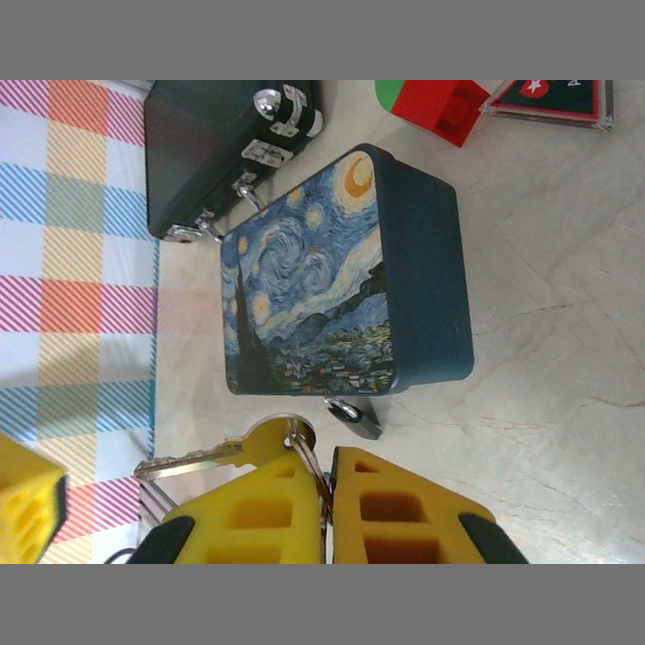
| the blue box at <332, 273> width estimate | 5in |
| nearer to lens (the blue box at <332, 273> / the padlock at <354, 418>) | The blue box |
